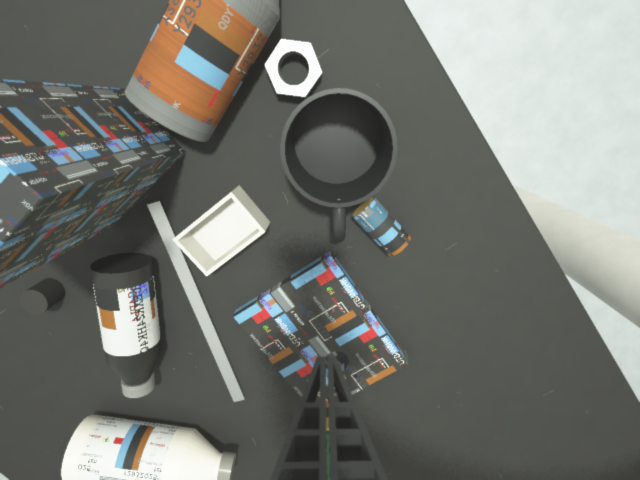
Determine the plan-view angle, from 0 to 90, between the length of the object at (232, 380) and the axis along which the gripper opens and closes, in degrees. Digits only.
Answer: 75
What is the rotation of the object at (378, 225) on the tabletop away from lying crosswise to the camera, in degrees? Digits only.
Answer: 47
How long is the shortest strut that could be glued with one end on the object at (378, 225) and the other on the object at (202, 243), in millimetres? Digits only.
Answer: 75
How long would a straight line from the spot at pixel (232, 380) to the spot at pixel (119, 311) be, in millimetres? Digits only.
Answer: 141
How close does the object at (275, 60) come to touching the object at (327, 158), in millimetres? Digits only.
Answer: 4
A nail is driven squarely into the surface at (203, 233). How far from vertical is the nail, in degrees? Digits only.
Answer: 0
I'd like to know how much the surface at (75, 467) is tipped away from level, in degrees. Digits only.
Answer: 19
